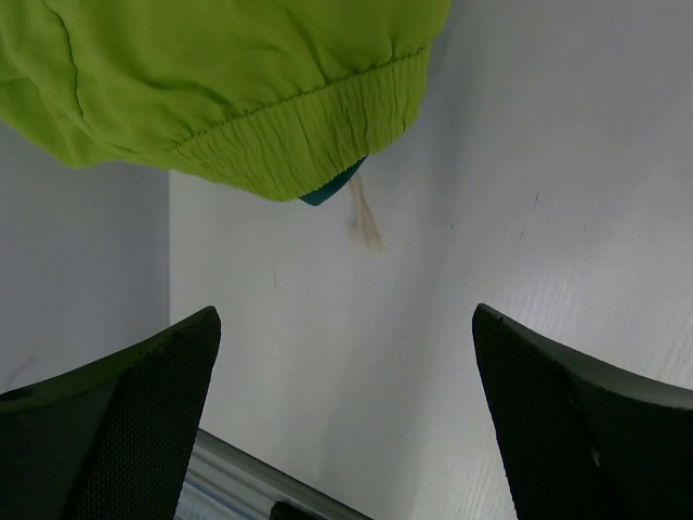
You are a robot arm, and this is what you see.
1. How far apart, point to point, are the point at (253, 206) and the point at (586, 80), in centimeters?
roughly 25.2 cm
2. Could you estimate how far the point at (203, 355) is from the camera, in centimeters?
That's 13.3 cm.
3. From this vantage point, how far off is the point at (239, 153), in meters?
Approximately 0.205 m.
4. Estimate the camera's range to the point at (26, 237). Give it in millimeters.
About 345 mm.
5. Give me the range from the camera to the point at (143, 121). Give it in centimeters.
20.5 cm from the camera.
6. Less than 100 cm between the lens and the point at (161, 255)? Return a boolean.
true
